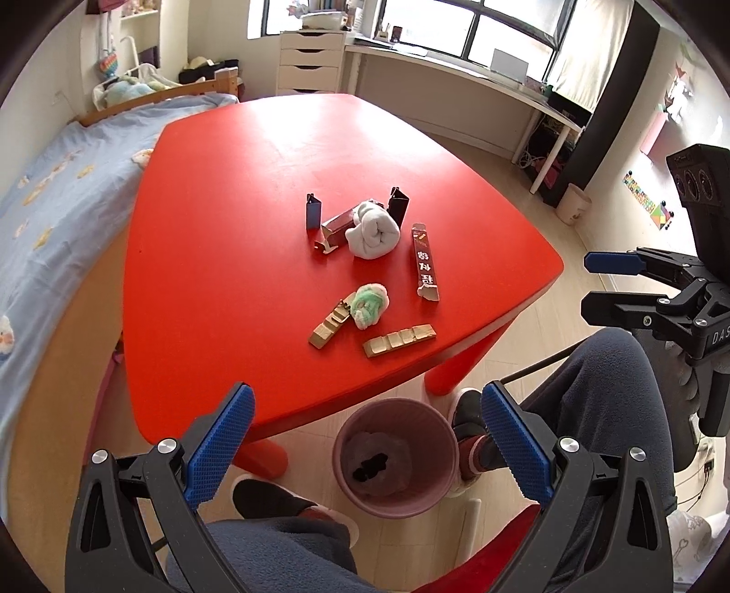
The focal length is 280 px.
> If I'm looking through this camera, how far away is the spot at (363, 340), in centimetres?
21.1
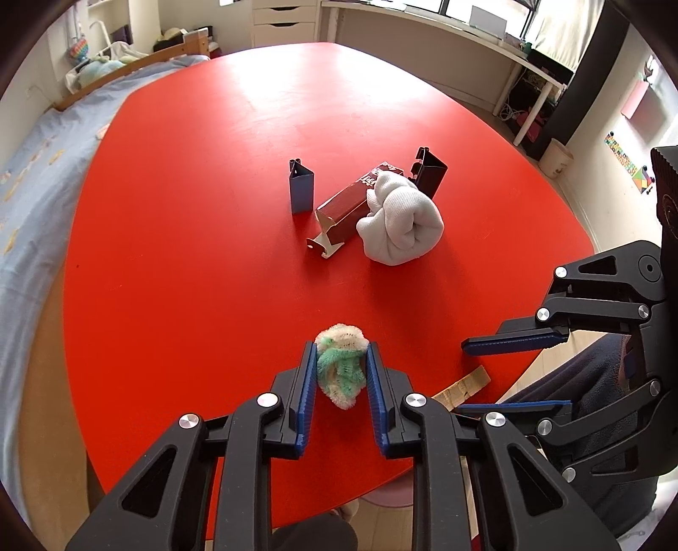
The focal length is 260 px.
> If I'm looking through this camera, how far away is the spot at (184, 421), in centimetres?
6.2
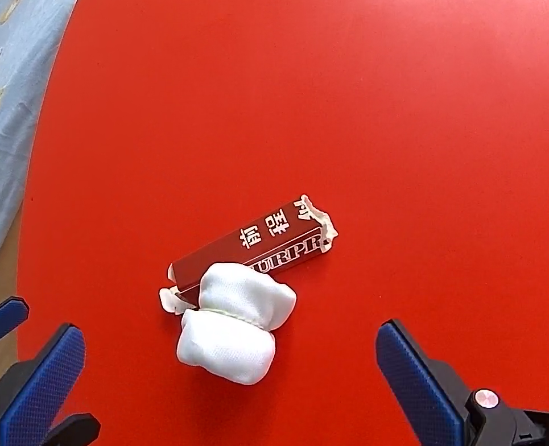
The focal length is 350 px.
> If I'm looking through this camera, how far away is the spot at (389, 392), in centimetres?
13.2
